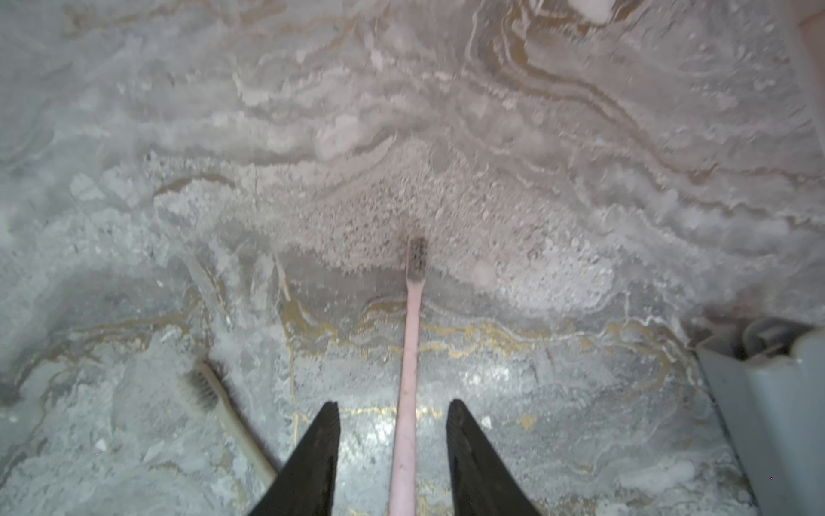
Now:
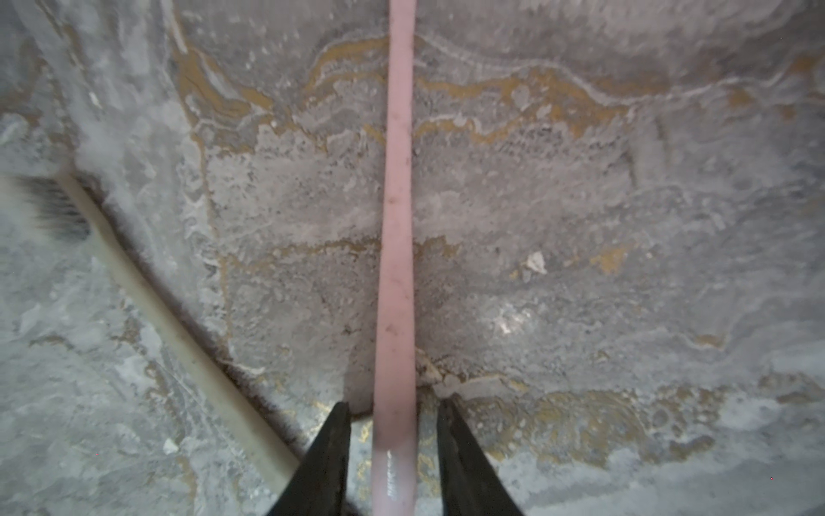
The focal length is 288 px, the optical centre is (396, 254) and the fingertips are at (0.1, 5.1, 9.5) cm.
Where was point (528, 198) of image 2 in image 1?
[481, 387]
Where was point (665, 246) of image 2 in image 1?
[556, 415]
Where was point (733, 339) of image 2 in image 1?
[597, 467]
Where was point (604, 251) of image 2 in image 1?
[524, 417]
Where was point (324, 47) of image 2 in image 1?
[369, 303]
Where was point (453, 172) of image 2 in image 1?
[439, 371]
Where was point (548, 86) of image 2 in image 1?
[489, 330]
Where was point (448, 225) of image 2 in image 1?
[436, 399]
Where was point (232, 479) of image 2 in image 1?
out of view
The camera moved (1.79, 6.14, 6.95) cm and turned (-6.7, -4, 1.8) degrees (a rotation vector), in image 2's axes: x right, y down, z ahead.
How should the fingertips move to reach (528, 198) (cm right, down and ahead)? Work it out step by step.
In image 1: (481, 387)
Lens distortion: small, but non-square pixels can throw off triangulation
Depth by eye: about 8.7 cm
Right of the camera = (x - centre x) * depth / focal length = (528 - 396) * 8.7 / 288 = 4.0 cm
Down from the camera = (y - centre y) * depth / focal length = (198 - 254) * 8.7 / 288 = -1.7 cm
From the fingertips = (right, down, depth) - fingertips = (4.0, -1.7, 8.7) - (0.1, 5.1, 9.5) = (3.9, -6.8, -0.8) cm
Between the fingers? no
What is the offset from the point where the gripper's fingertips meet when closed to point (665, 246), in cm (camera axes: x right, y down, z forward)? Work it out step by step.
In image 1: (556, 415)
Lens distortion: small, but non-square pixels can throw off triangulation
Depth by eye: about 8.7 cm
Right of the camera = (x - centre x) * depth / focal length = (665 - 396) * 8.7 / 288 = 8.1 cm
Down from the camera = (y - centre y) * depth / focal length = (246 - 254) * 8.7 / 288 = -0.2 cm
From the fingertips = (right, down, depth) - fingertips = (8.1, -0.2, 8.7) - (0.1, 5.1, 9.5) = (8.0, -5.3, -0.8) cm
Between the fingers? no
